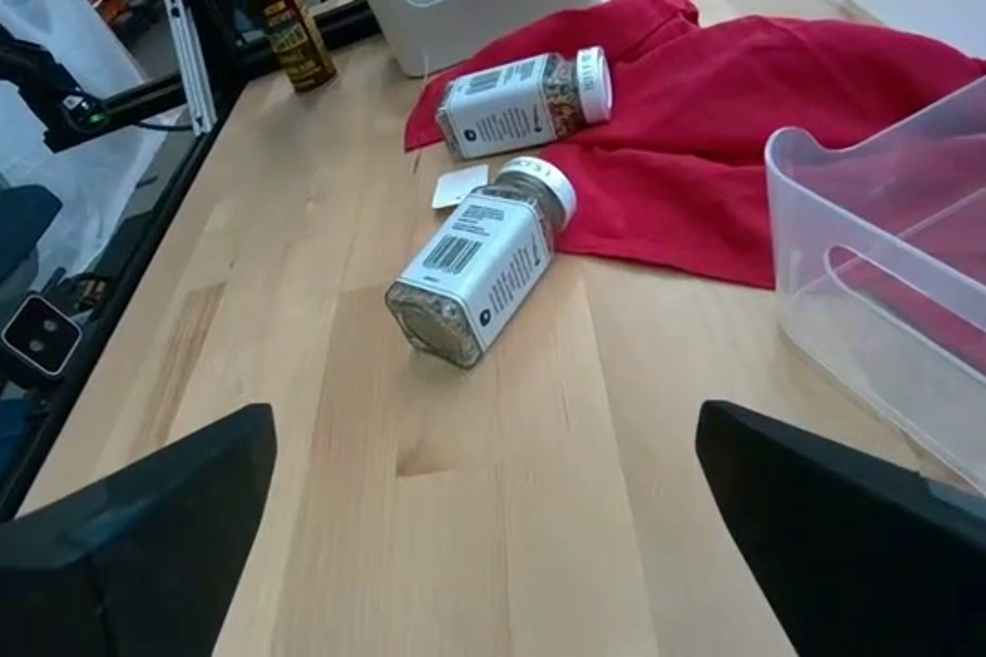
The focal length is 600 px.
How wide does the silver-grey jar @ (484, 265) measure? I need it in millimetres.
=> 54 millimetres
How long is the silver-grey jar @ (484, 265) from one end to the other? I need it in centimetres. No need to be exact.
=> 11 centimetres
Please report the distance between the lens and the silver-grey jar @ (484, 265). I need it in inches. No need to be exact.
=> 11 inches
